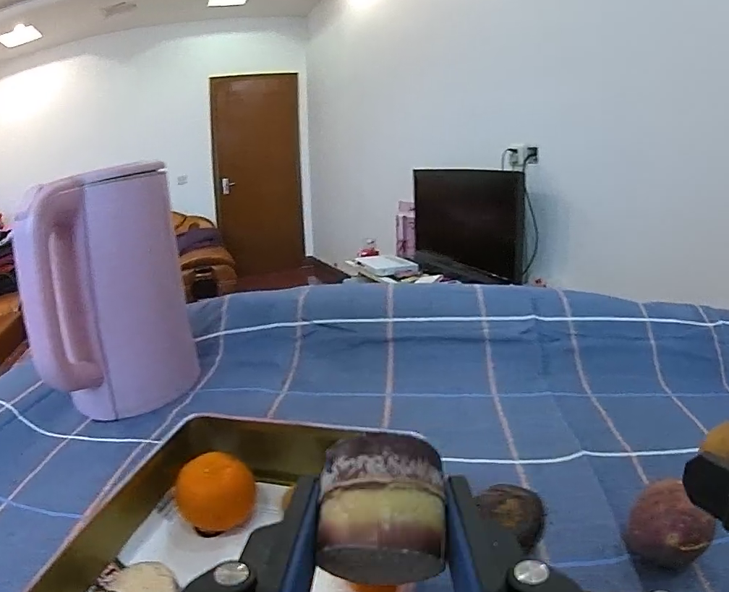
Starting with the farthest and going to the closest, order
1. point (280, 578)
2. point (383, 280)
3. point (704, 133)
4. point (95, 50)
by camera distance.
1. point (95, 50)
2. point (383, 280)
3. point (704, 133)
4. point (280, 578)

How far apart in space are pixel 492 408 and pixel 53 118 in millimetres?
4561

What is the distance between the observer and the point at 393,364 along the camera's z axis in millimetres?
396

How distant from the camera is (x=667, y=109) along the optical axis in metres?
1.047

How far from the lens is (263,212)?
4.287 meters

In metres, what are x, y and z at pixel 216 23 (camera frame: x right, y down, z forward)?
(-1.460, -2.796, 3.649)

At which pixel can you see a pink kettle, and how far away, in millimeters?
(102, 296), 314 millimeters

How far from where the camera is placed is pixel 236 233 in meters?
4.202

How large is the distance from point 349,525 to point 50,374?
0.289 metres

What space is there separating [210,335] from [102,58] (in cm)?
438.4

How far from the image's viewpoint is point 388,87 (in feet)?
8.692

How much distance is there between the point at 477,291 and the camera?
43.8 cm

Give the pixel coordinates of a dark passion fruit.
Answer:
(511, 515)

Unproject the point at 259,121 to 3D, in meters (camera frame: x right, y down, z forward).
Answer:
(-1.025, -1.758, 4.081)

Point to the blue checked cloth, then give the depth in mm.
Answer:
[466, 376], 374 mm

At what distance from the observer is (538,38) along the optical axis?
147.1cm

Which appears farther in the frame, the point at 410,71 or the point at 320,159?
the point at 320,159

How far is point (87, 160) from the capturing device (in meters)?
3.422

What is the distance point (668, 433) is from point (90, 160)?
4.454m

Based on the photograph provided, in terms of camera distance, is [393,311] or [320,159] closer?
[393,311]
